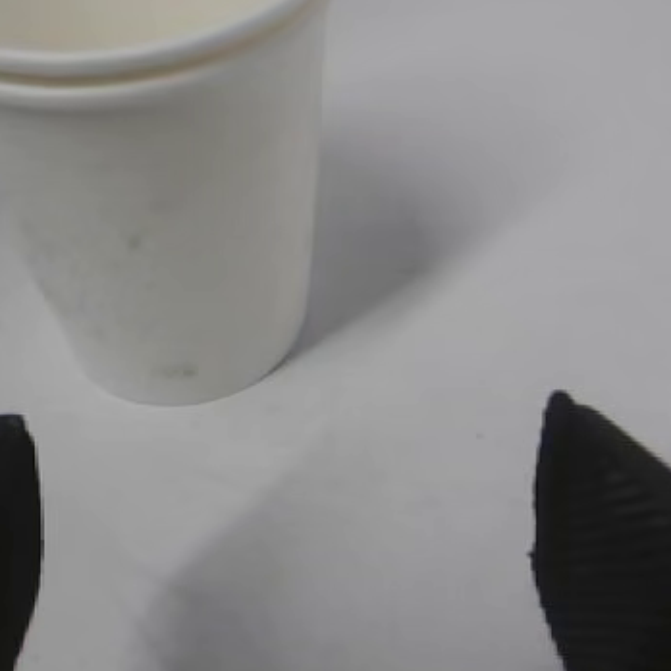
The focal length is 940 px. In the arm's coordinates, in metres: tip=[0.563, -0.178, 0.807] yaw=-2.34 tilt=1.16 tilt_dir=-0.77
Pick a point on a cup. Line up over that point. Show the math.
Cup: pixel (128, 135)
Going straight down, the gripper lands at: (283, 629)
Error right in the picture: about -0.021 m
Error up in the picture: about 0.039 m
Picture right, in the arm's axes = (cos(yaw), sin(yaw)) = (cos(-2.34), sin(-2.34)) = (-0.696, -0.718)
Picture up, in the arm's axes = (-sin(yaw), cos(yaw)) = (0.718, -0.696)
Move = error right * picture right + error up * picture up = -0.021 * (-0.696, -0.718) + 0.039 * (0.718, -0.696) = (0.043, -0.012) m
New position = tip + move = (0.563, -0.178) + (0.043, -0.012) = (0.606, -0.190) m
Distance to move = sqrt(0.043^2 + (-0.012)^2) = 0.045 m
Lined up before the move (within 0.02 m)? 0.045 >= 0.02, so no
